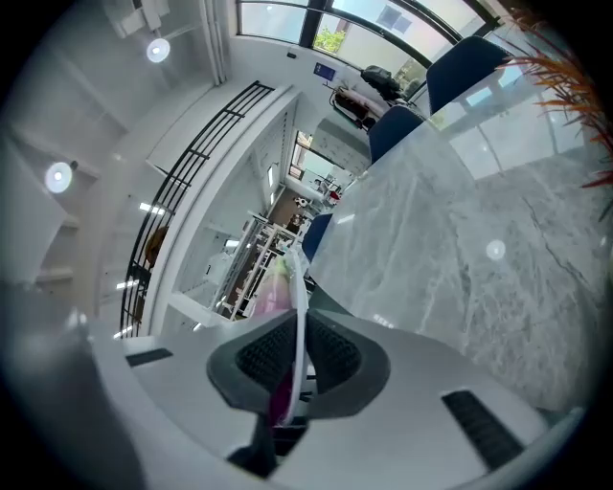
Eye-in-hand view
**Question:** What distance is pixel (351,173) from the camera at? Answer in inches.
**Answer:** 171

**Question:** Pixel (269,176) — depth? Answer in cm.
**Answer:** 444

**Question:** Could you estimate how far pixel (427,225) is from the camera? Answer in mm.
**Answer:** 242

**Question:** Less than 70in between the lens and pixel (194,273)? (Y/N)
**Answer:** N.

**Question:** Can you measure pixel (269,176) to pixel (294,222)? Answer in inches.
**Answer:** 73

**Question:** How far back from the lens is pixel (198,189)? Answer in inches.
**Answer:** 83

